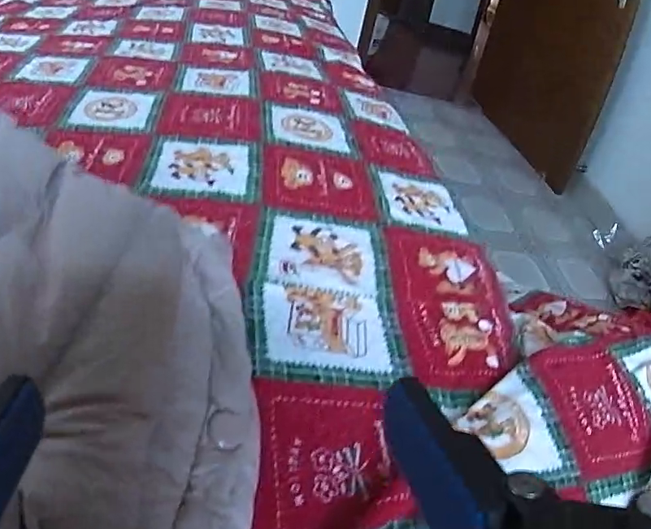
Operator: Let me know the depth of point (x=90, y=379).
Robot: 0.135 meters
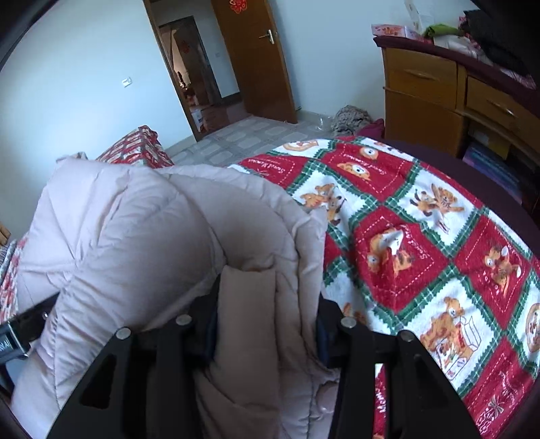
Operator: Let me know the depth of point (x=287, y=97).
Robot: 1.690 meters
